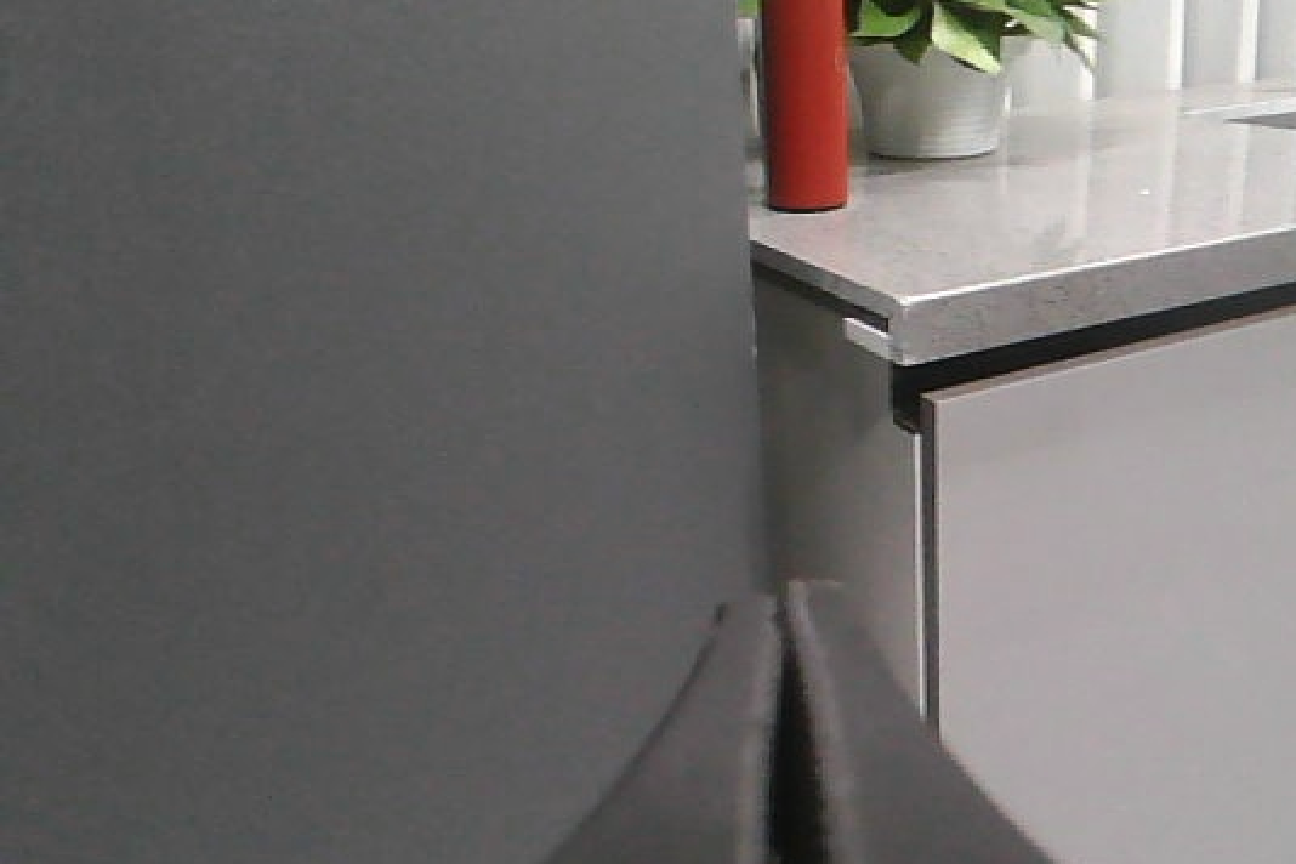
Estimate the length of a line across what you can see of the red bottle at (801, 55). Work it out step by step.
True span ≈ 6.5 cm
Edge pixels: (764, 57), (846, 54)
Span in pixels = √((846 - 764)² + (57 - 54)²) = 82 px
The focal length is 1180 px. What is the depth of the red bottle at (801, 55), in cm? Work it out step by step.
Distance from the camera = focal length × true span / span in pixels = 1180 × 6.5 / 82 = 93.5 cm
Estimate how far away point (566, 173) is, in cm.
58.3
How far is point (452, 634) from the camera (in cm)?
59.7
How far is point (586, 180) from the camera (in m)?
0.590
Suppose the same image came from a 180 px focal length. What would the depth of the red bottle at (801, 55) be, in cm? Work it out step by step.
Distance from the camera = focal length × true span / span in pixels = 180 × 6.5 / 82 = 14.3 cm
